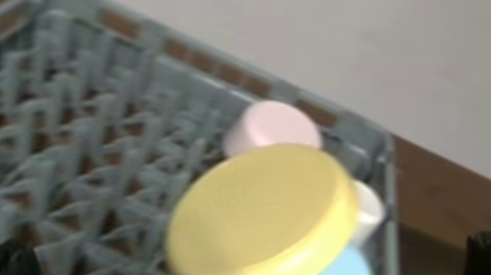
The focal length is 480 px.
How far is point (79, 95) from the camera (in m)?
0.58
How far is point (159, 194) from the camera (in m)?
0.52
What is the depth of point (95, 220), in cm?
46.1
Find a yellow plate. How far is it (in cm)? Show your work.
Location: (264, 216)
Opposite edges: (170, 261), (352, 188)
Apparent span = √((352 - 170)² + (261 - 188)²) = 196 px
Physical span ≈ 16.6 cm
Depth = focal length · physical span / apparent span = 480 · 16.6 / 196 = 40.7 cm
